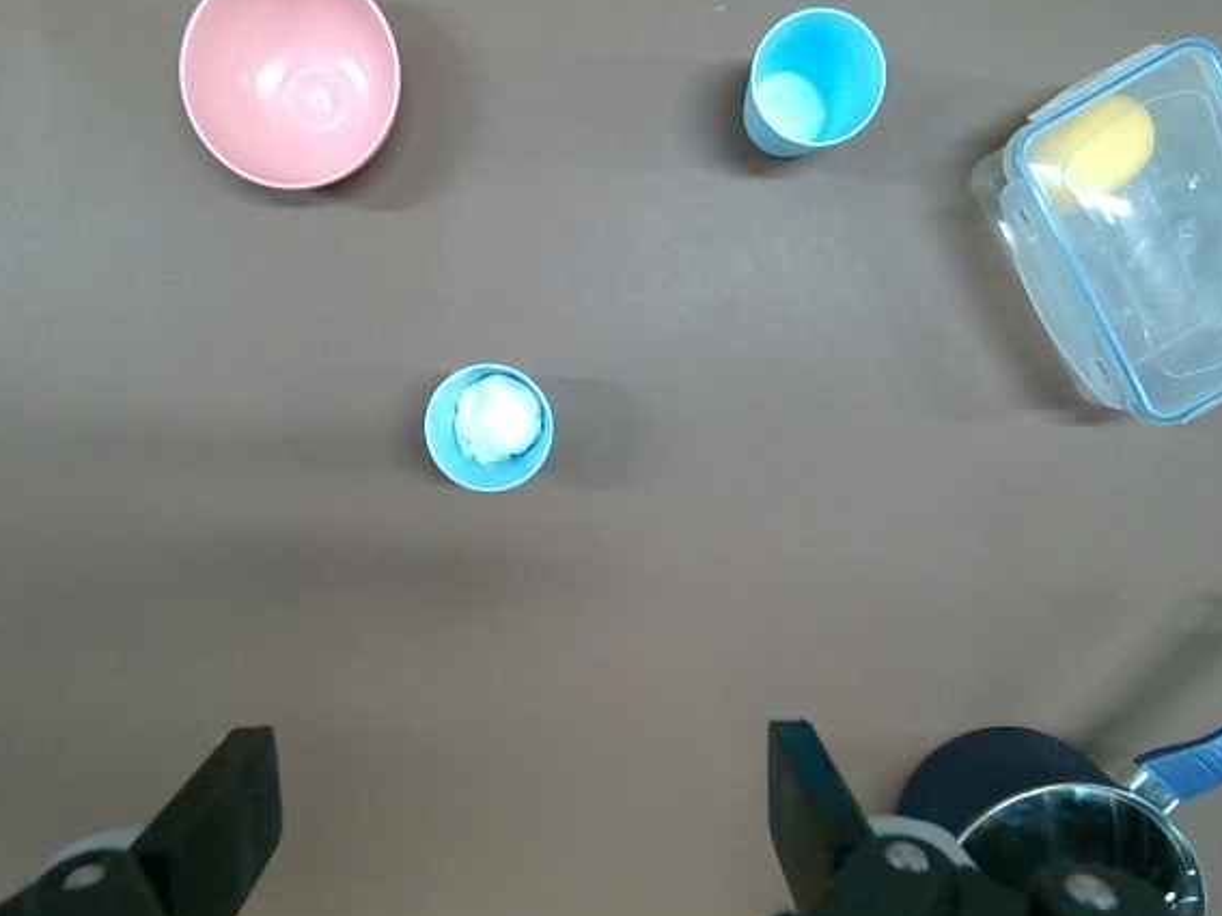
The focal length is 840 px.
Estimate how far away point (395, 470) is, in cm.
58.3
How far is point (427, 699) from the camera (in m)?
0.603
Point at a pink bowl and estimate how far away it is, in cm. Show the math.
Pixel: (289, 80)
Edge pixels: (179, 73), (399, 73)
Apparent size = 399 - 179 = 220 px
Actual size ≈ 13.4 cm
Depth = focal length · actual size / apparent size = 840 · 13.4 / 220 = 51.2 cm
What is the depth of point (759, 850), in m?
0.613
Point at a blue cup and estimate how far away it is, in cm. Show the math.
Pixel: (817, 80)
Edge pixels: (814, 9), (814, 147)
Apparent size = 147 - 9 = 138 px
Actual size ≈ 8.7 cm
Depth = focal length · actual size / apparent size = 840 · 8.7 / 138 = 53.0 cm
